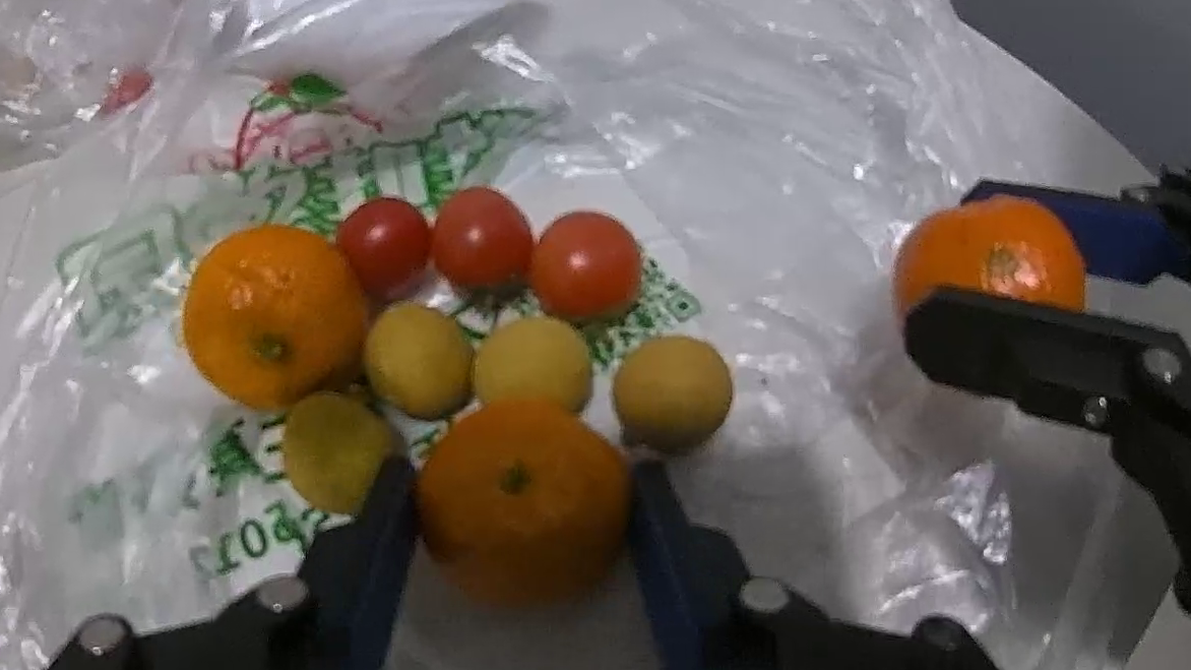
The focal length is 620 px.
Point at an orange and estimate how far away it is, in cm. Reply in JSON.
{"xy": [523, 493], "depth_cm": 9.9}
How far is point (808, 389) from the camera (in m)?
0.139
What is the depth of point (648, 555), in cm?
9.6
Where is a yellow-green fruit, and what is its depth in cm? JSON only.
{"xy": [535, 356], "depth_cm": 13.2}
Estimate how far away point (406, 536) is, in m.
0.100
